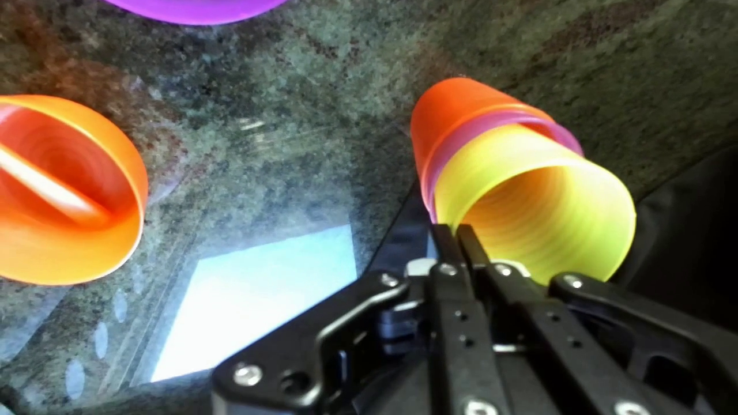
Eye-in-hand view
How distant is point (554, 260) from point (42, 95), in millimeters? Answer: around 292 millimeters
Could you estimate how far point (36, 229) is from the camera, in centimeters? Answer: around 28.2 centimeters
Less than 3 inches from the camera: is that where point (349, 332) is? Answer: no
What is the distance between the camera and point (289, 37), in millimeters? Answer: around 253 millimeters
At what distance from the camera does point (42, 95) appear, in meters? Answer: around 0.241 meters
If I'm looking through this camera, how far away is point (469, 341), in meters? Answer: around 0.089 meters
